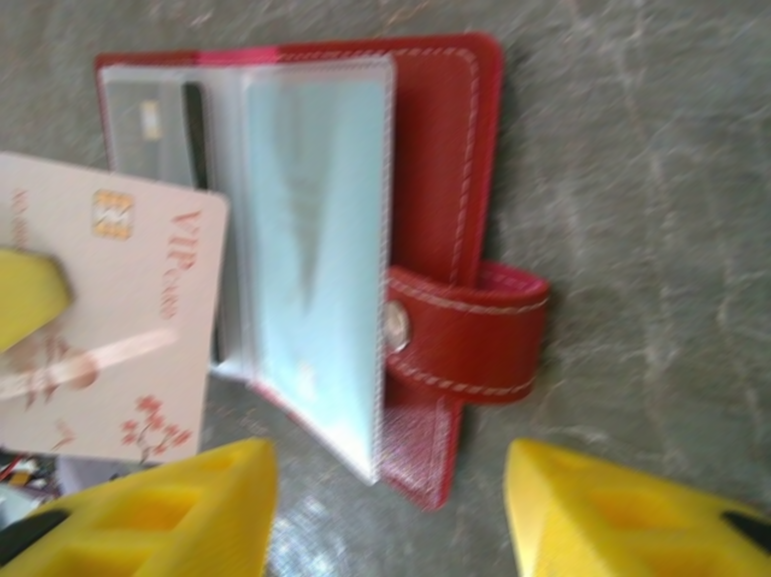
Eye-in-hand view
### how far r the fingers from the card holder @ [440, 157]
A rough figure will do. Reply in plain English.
Around 60 mm, I'd say.

